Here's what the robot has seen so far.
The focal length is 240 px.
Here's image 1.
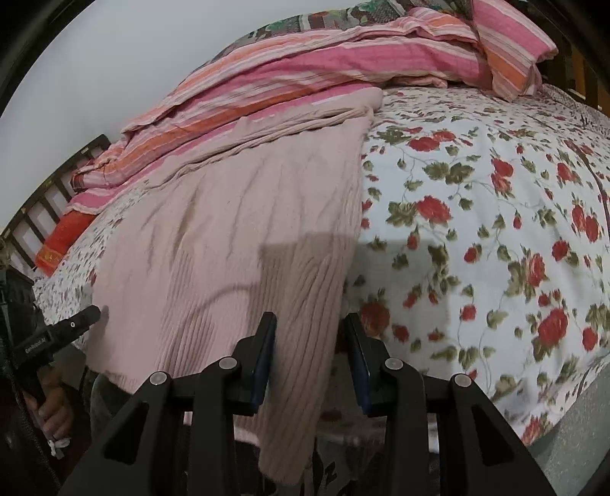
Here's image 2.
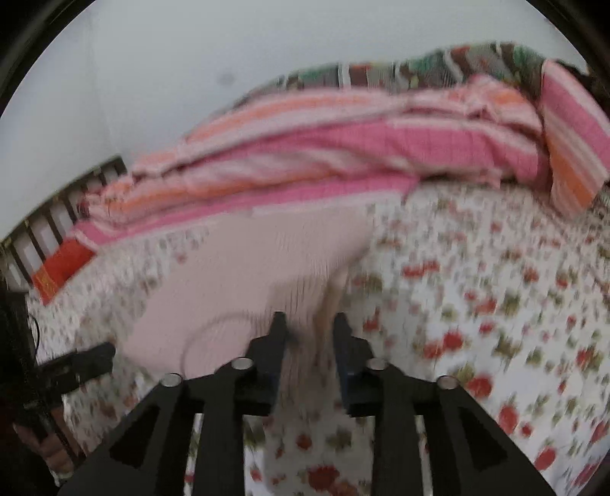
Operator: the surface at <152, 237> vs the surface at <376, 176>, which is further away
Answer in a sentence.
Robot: The surface at <152, 237> sits farther back.
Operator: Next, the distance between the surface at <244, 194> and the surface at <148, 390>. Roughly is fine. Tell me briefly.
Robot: Straight line: 43 centimetres.
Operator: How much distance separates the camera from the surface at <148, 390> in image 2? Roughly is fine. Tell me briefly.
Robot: Approximately 15 centimetres.
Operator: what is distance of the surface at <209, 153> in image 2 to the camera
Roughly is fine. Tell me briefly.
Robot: Somewhere near 45 centimetres.
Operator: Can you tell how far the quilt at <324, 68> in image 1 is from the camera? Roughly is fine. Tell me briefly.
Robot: 38 centimetres or so.
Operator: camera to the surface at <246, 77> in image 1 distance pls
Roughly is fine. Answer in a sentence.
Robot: The surface at <246, 77> in image 1 sits about 42 centimetres away.
